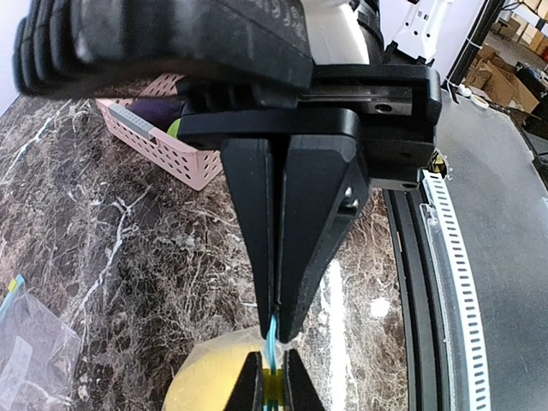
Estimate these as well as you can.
Prompt: From the viewpoint of this shot, is point column 345, row 300 under 200 mm away?
Response: no

Prompt: dist point column 293, row 293 to point column 481, row 271?
Response: approximately 381 mm

Prompt: Report the depth value at point column 355, row 194.
Response: approximately 118 mm

Prompt: Depth of point column 244, row 162 from the viewer?
Response: approximately 99 mm

Prompt: How far away from the viewer does point column 481, row 271 sit?
Response: approximately 333 mm

